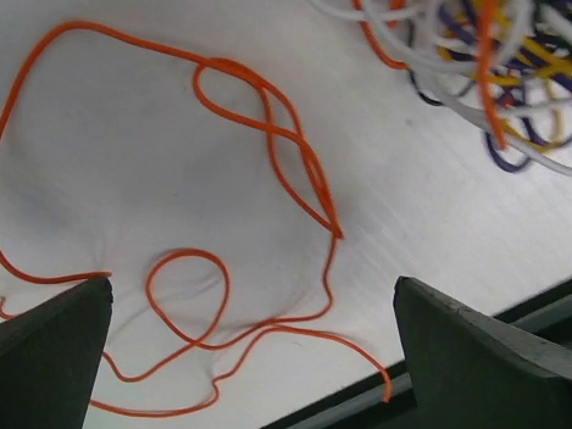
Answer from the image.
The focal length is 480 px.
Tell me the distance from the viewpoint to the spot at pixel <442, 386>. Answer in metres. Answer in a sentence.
The camera is separated from the spot at pixel <442, 386> by 0.114 metres.
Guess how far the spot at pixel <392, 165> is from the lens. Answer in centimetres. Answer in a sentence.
The camera sees the spot at pixel <392, 165> at a depth of 15.3 centimetres.
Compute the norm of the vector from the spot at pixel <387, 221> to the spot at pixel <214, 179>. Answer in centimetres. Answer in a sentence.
Taking depth into account, the spot at pixel <387, 221> and the spot at pixel <214, 179> are 6.1 centimetres apart.
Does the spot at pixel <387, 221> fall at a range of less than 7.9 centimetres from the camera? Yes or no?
no
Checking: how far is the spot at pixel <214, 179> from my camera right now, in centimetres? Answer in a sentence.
The estimated depth of the spot at pixel <214, 179> from the camera is 15.1 centimetres.
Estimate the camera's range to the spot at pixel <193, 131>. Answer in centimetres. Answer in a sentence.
The camera sees the spot at pixel <193, 131> at a depth of 14.0 centimetres.
